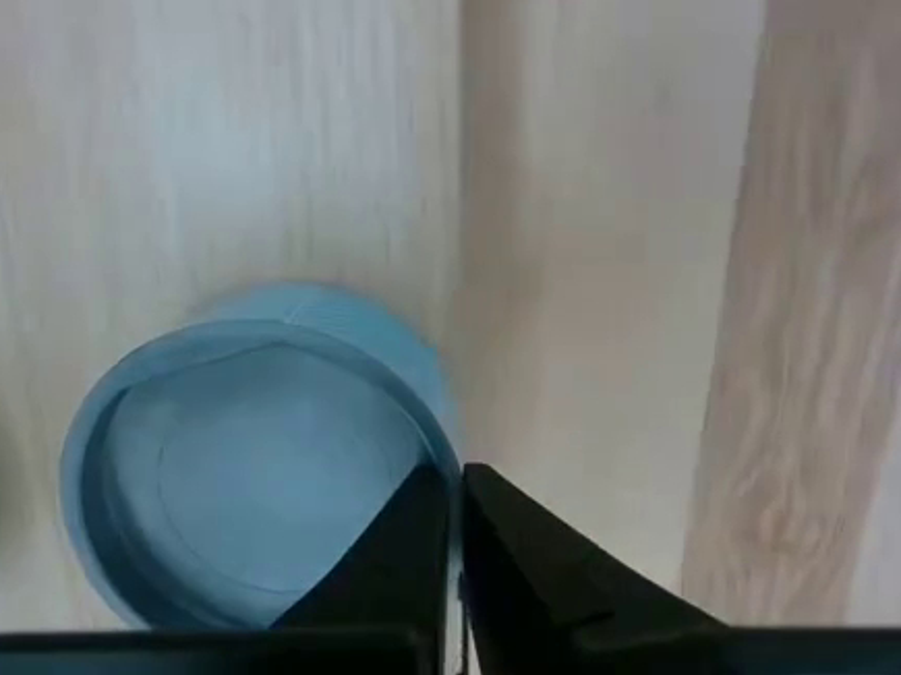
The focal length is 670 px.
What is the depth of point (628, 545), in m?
0.186
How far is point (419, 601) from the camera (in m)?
0.063
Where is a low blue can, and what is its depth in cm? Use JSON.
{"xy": [255, 427], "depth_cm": 11.1}
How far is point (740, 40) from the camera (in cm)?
14.3
